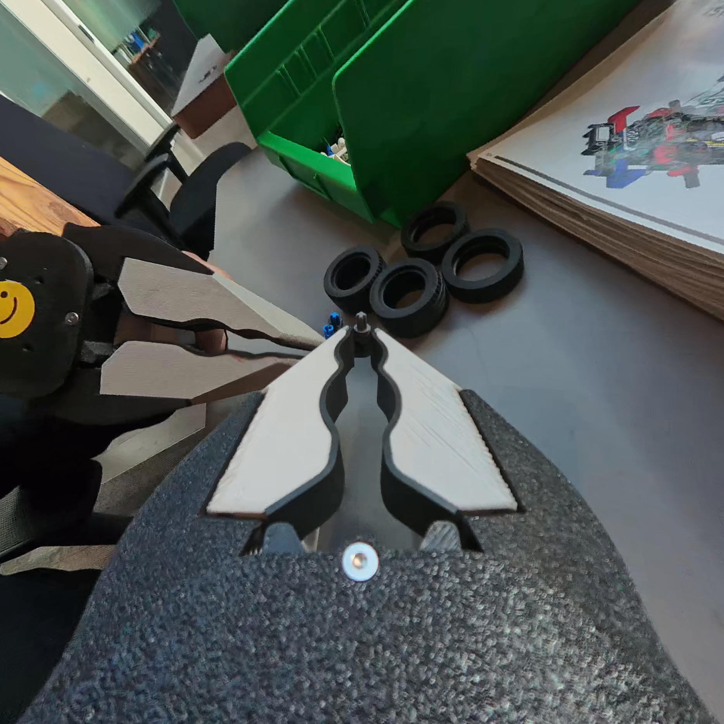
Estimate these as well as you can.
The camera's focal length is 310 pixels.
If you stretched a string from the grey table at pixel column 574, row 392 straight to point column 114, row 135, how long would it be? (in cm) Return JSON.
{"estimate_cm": 482.2}
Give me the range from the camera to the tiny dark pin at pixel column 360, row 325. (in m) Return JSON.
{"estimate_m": 0.139}
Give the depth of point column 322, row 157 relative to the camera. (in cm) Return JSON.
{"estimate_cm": 22.9}
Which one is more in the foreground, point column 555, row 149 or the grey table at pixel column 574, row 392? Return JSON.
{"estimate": "grey table at pixel column 574, row 392"}
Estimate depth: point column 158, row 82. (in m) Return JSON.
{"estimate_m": 4.413}
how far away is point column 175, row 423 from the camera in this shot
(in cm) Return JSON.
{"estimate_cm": 141.5}
